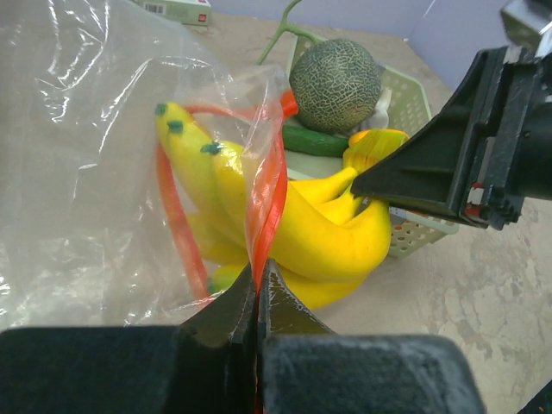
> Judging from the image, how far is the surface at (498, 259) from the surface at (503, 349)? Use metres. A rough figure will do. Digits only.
0.13
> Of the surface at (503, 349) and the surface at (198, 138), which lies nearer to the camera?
surface at (198, 138)
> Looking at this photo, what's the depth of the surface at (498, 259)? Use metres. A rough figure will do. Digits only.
0.46
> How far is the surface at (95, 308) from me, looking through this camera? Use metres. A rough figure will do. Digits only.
0.26
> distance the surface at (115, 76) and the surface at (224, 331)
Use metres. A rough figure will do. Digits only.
0.42
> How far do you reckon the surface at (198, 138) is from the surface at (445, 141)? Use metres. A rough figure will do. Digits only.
0.16
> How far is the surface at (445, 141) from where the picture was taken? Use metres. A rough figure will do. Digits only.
0.21
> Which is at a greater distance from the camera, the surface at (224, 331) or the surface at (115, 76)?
surface at (115, 76)
